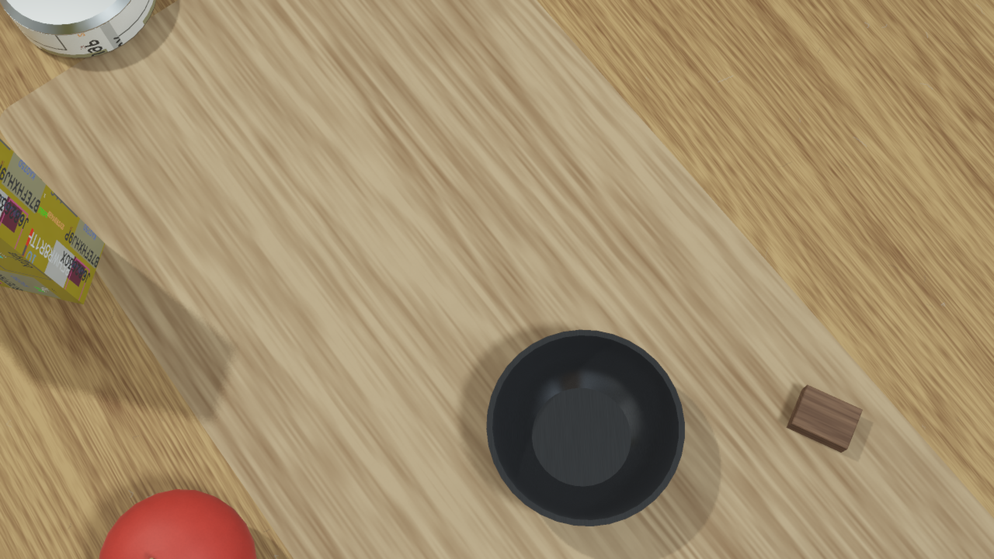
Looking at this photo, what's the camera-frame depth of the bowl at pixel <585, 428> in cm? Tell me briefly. I'd say 58.8 cm.
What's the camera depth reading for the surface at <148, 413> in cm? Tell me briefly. The camera is 59.7 cm from the surface at <148, 413>.
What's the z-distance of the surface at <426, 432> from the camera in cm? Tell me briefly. Around 59.2 cm.
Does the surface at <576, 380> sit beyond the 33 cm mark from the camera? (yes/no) Yes
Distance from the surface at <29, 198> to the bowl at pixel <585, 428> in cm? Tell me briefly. 29.5 cm or so.
